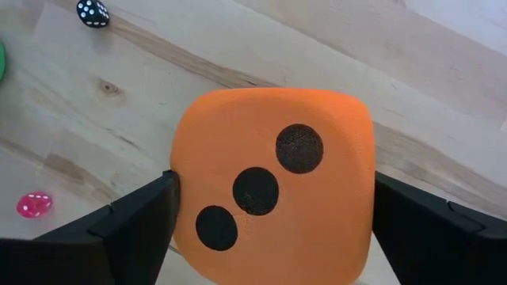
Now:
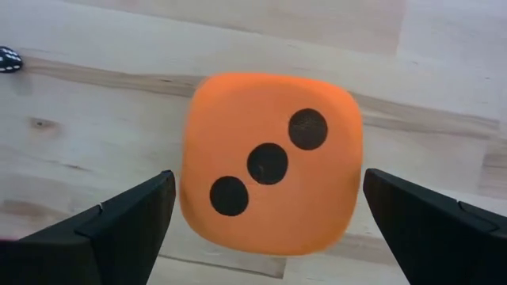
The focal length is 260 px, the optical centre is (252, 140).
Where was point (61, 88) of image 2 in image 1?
[139, 57]
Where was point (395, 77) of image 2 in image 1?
[490, 150]
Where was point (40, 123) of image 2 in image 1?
[107, 87]
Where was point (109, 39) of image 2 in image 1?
[204, 22]
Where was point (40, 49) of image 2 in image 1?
[130, 12]
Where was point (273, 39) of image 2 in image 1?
[374, 72]
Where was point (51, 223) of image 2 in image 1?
[88, 190]
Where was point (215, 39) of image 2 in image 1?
[314, 55]
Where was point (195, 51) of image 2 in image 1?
[289, 61]
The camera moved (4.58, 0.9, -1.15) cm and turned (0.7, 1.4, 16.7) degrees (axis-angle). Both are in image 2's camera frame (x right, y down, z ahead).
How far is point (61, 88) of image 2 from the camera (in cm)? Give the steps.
Match in image 1: (139, 57)
Lens distortion: small
Corrected for the turn = (139, 57) rotated by (-0.7, -1.4, -16.7) degrees = (113, 97)
Shift in x = 113 - 61 = 52 px
Pixels from centre = 113 - 252 = -139 px
Depth = (focal length * move right - pixels from centre * move ahead) / shift = (260 * 4.58 - (-139) * (-1.15)) / 52 = (1190.8 - 159.85) / 52 = 1030.95 / 52 = 19.8 cm
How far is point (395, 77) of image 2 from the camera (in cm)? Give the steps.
Match in image 1: (490, 150)
Lens distortion: small
Corrected for the turn = (490, 150) rotated by (-0.7, -1.4, -16.7) degrees = (472, 87)
Shift in x = 472 - 395 = 77 px
Pixels from centre = 472 - 252 = 220 px
Depth = (focal length * move right - pixels from centre * move ahead) / shift = (260 * 4.58 - 220 * (-1.15)) / 77 = (1190.8 - (-253)) / 77 = 1443.8 / 77 = 18.8 cm
